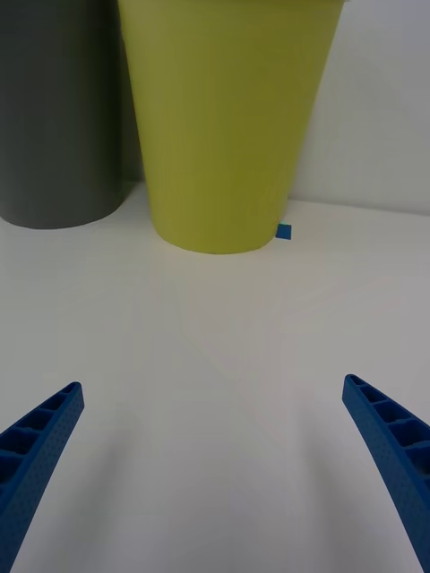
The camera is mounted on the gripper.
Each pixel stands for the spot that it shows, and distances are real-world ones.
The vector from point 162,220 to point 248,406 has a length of 23.2 centimetres.
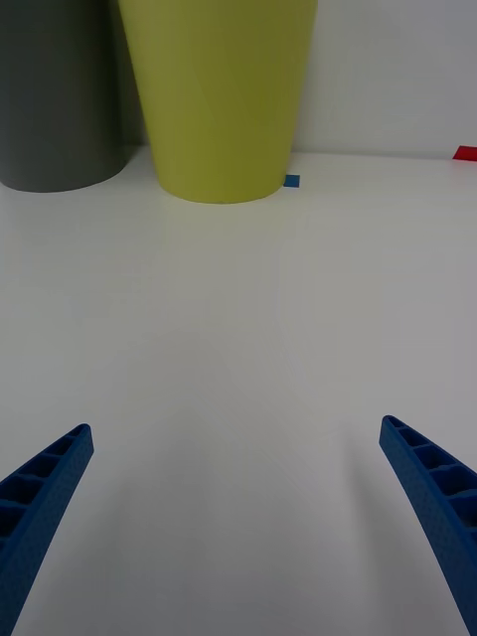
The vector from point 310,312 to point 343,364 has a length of 5.4 centimetres.
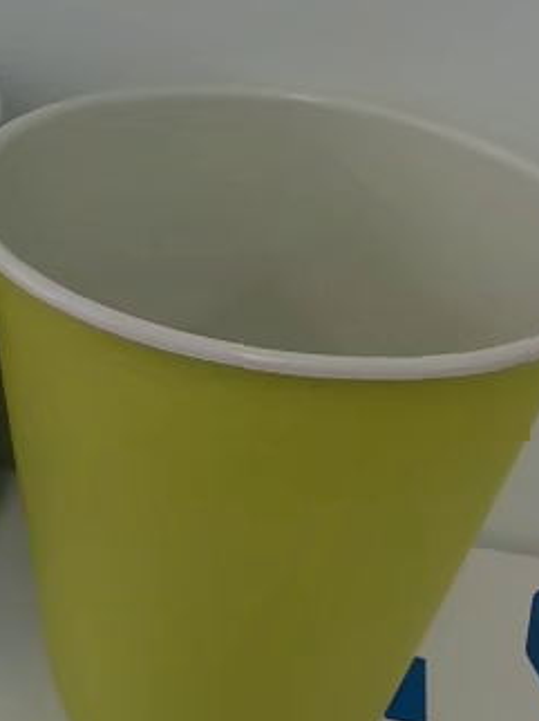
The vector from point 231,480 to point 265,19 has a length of 21.7 centimetres.
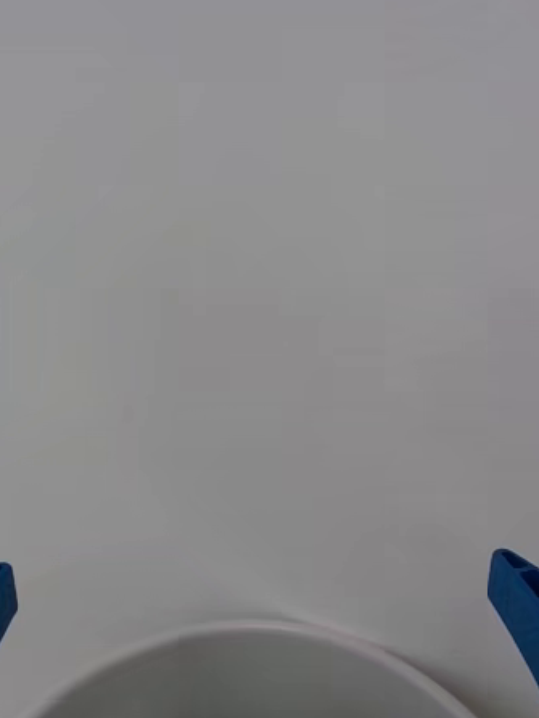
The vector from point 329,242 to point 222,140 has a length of 5.6 centimetres.
